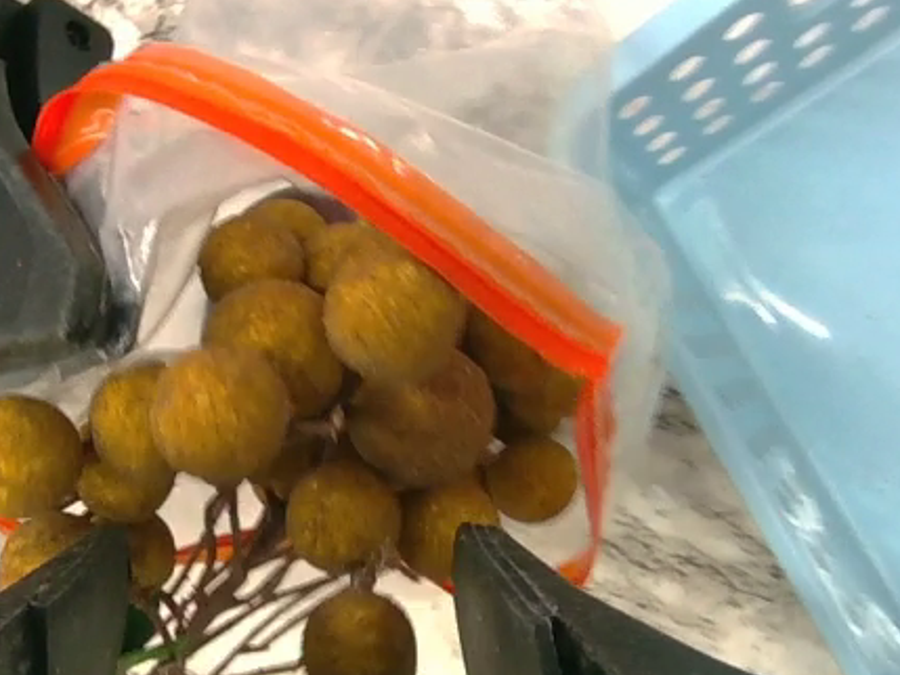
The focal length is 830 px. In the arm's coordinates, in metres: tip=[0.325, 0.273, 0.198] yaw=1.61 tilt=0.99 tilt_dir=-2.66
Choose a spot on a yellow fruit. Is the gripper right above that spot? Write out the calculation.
Yellow fruit: pixel (359, 644)
Spot straight below the gripper: (291, 539)
Offset right in the picture ≈ 0.016 m
Offset up in the picture ≈ -0.016 m
Picture right, in the arm's axes = (cos(yaw), sin(yaw)) = (cos(1.61), sin(1.61)) = (-0.039, 0.999)
Picture up, in the arm's axes = (-sin(yaw), cos(yaw)) = (-0.999, -0.039)
Move = offset right × picture right + offset up × picture up = 0.016 × (-0.039, 0.999) + (-0.016) × (-0.999, -0.039) = (0.015, 0.017) m
Goal = tip + move = (0.325, 0.273) + (0.015, 0.017) = (0.340, 0.290) m
Distance to move = √(0.015² + 0.017²) = 0.023 m
Lined up (within 0.02 m)? 0.023 ≥ 0.02, so no
